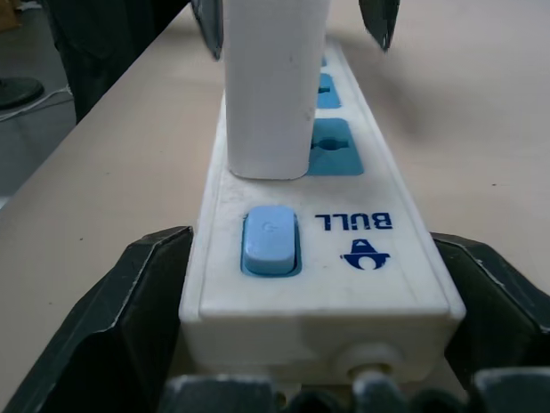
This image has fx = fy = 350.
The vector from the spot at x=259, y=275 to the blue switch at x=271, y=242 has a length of 7 mm.
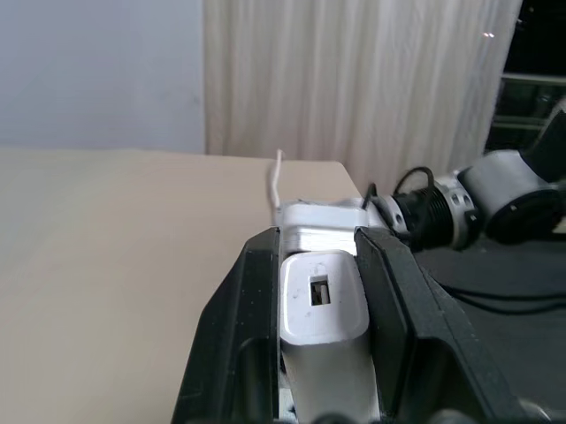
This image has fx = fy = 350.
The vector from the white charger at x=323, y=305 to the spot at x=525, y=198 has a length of 265 mm.
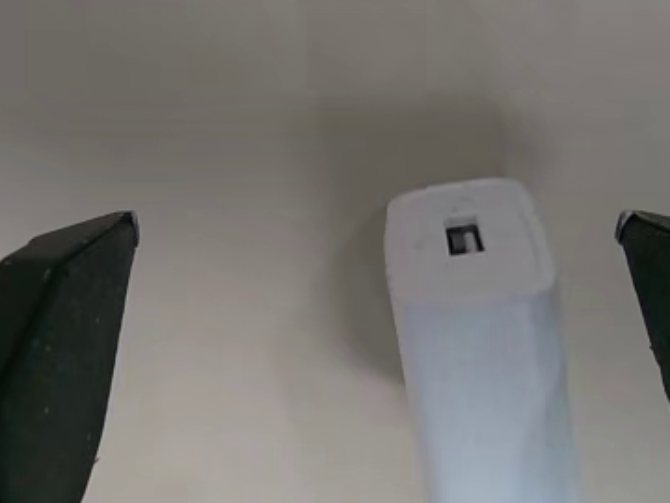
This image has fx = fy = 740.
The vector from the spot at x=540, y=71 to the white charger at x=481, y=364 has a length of 45 mm.
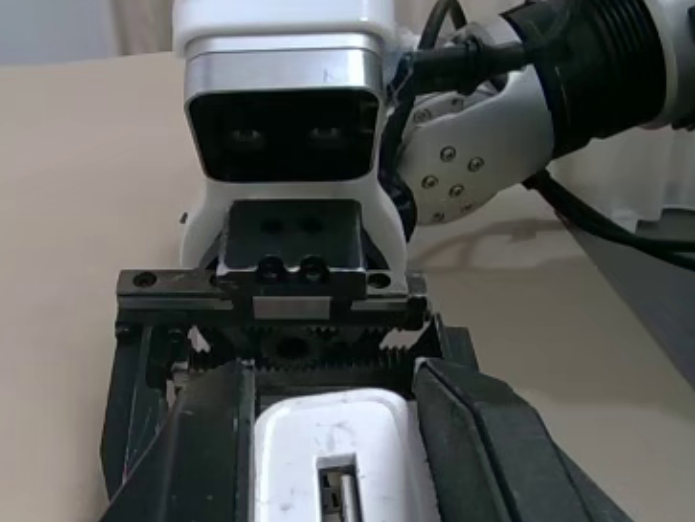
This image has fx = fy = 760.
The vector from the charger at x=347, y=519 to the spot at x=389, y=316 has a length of 124 mm.
